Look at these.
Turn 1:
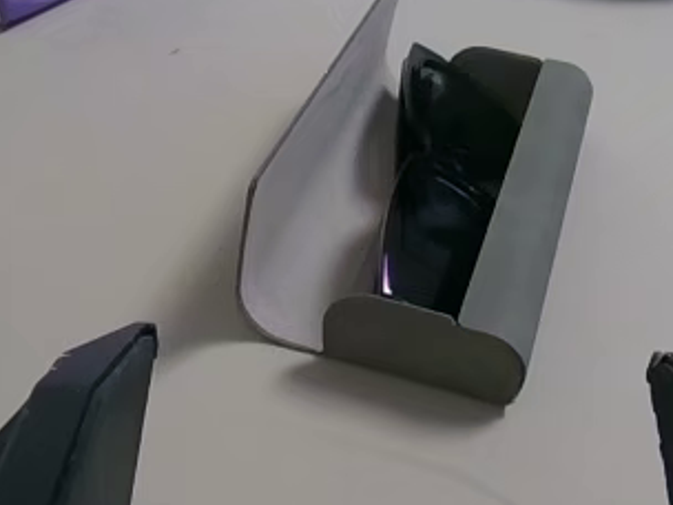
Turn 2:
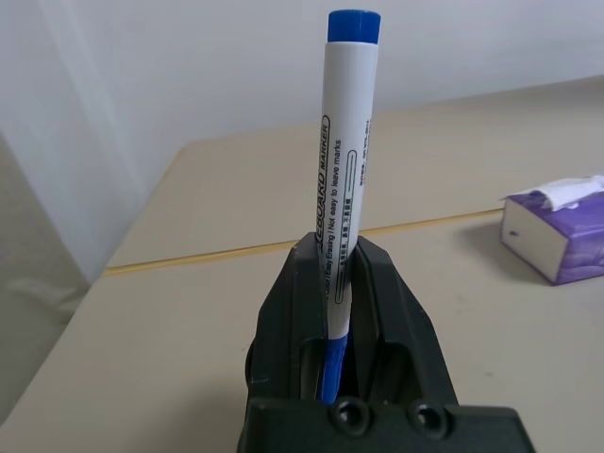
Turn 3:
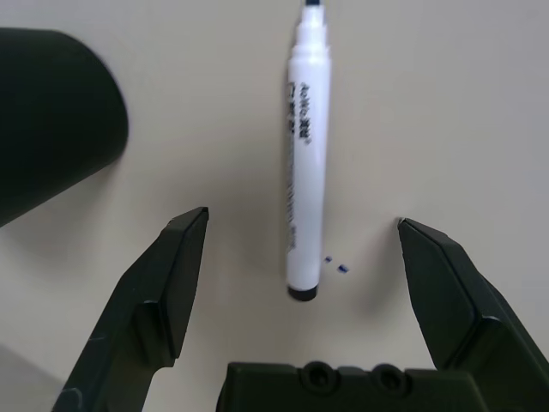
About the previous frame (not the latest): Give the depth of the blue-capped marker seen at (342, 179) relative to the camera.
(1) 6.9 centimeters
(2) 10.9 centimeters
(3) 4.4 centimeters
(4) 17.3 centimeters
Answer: (2)
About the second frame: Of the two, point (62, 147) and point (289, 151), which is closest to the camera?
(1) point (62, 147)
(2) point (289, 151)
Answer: (2)
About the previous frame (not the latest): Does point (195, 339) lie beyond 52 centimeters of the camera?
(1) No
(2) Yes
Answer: (1)
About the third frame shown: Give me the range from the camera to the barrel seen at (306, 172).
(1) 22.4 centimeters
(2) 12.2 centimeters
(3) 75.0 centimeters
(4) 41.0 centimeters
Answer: (2)
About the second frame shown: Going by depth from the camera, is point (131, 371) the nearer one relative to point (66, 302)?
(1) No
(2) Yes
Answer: (2)
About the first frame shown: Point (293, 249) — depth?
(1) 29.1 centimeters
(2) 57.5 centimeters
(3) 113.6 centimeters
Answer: (1)
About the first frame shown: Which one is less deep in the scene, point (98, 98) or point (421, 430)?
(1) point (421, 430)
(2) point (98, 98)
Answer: (1)
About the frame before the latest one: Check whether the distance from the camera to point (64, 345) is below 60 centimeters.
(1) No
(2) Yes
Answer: (2)
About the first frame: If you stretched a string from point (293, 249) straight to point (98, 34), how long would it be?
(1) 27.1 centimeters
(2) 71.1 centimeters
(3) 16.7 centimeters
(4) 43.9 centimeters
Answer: (3)
